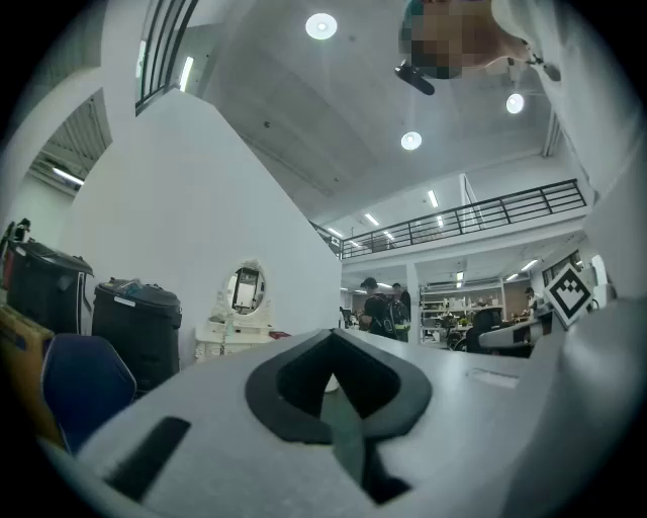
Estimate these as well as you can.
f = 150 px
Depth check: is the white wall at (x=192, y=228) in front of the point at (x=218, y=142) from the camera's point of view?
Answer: yep
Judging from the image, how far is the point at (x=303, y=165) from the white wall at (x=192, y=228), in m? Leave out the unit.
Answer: 4.929
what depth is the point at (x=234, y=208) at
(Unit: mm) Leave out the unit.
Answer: 1639
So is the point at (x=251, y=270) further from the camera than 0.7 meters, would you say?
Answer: yep
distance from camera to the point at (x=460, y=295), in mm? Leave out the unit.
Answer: 3422
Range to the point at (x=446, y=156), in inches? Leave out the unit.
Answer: 142.6
